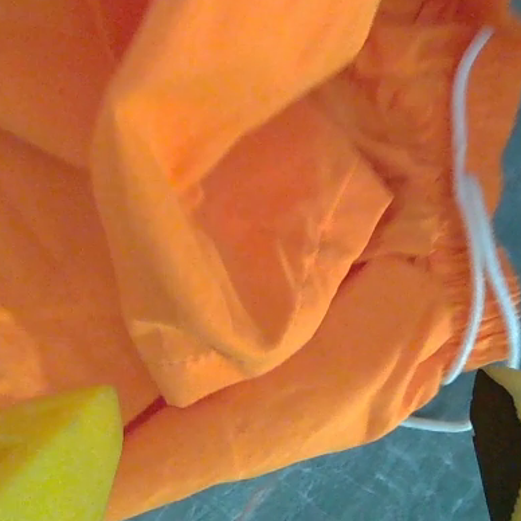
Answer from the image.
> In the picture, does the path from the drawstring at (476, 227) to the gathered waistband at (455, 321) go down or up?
down
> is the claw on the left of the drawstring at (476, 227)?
yes
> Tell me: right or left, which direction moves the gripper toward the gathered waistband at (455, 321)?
right
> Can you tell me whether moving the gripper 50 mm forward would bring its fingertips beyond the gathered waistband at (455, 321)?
no
